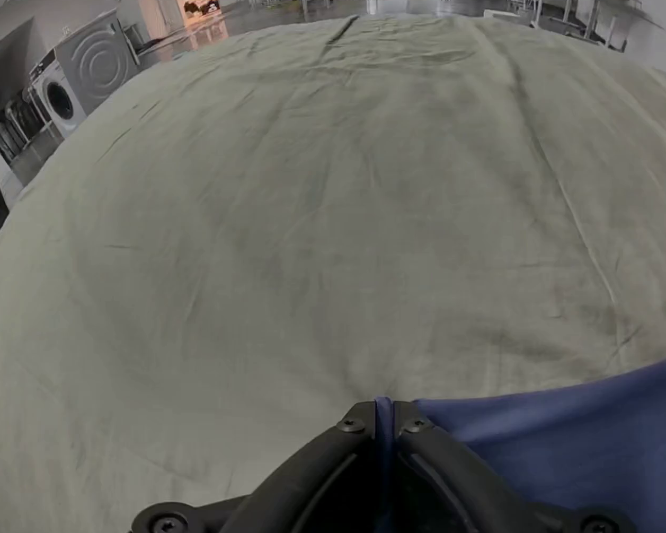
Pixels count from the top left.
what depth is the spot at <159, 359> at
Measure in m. 0.136
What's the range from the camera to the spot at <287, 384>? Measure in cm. 11.9
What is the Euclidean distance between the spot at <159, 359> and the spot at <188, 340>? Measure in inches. 0.8
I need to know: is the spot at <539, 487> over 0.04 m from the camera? Yep.
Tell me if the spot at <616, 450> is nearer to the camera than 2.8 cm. Nope.
